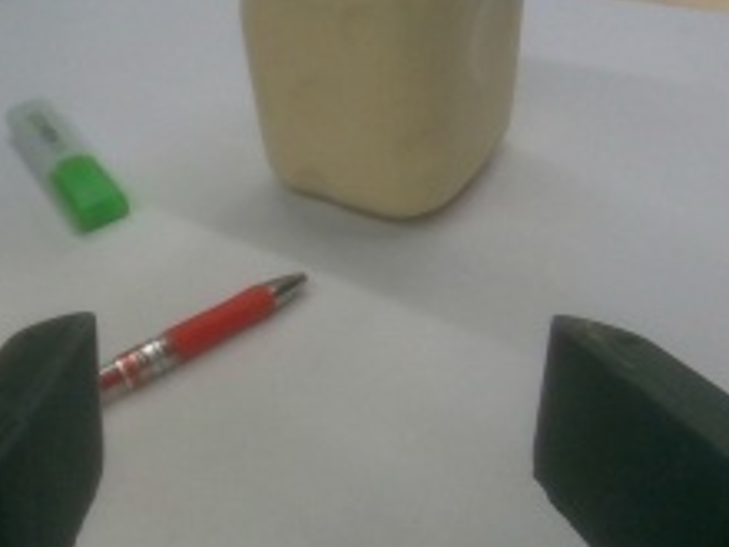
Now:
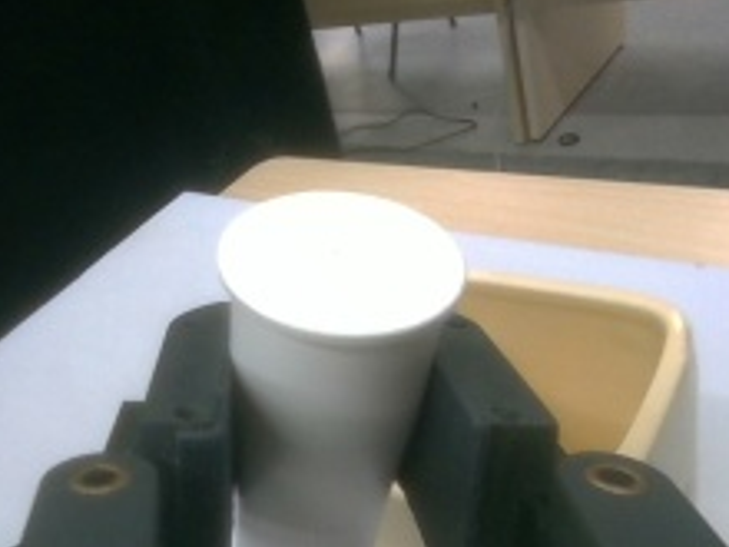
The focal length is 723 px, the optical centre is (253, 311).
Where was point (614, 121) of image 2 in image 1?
hidden
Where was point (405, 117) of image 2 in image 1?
out of view
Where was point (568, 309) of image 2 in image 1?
out of view
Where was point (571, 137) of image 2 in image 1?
hidden
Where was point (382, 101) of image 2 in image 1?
out of view
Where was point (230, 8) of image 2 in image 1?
out of view
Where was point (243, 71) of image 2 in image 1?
out of view
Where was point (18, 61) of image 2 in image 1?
out of view
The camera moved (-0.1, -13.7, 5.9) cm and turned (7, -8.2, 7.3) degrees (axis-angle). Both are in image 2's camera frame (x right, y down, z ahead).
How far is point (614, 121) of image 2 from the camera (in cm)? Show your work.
Same point in image 1: hidden, so can't triangulate
Depth ~ 176.1 cm
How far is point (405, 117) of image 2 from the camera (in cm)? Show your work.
Same point in image 1: out of view, so can't triangulate
Depth ~ 214.6 cm
